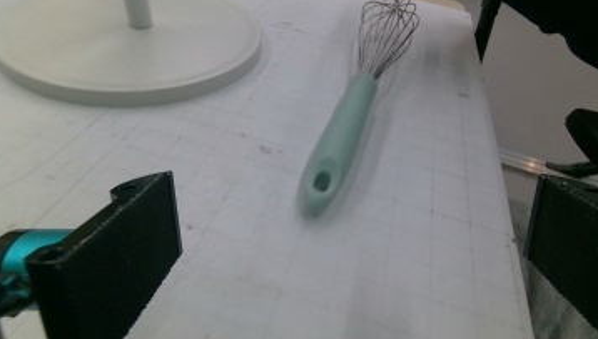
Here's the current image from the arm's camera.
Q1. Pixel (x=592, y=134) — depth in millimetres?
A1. The camera is 358 mm from pixel (x=592, y=134).

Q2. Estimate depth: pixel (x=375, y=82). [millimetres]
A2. Pixel (x=375, y=82) sits about 270 mm away.

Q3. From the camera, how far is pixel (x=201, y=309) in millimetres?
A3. The depth is 160 mm.

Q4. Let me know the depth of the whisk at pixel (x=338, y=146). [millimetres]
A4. It's about 217 mm away.

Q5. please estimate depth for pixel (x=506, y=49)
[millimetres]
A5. That's 2133 mm.

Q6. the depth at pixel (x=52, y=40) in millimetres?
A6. Roughly 284 mm from the viewpoint.

